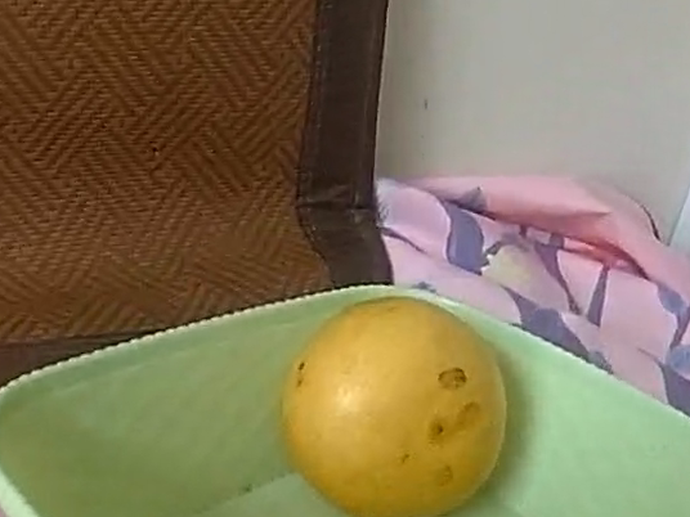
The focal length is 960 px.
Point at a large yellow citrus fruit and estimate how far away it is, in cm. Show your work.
Location: (393, 401)
Edge pixels: (306, 344), (487, 479)
Apparent size = √((487 − 306)² + (479 − 344)²) = 226 px
Real size ≈ 6.4 cm
Depth = focal length × real size ÷ apparent size = 960 × 6.4 ÷ 226 = 27.2 cm
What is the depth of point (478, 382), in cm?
26.6
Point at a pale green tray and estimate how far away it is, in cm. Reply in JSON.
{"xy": [135, 466], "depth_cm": 25.4}
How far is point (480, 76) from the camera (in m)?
0.447
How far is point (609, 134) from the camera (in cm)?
51.1
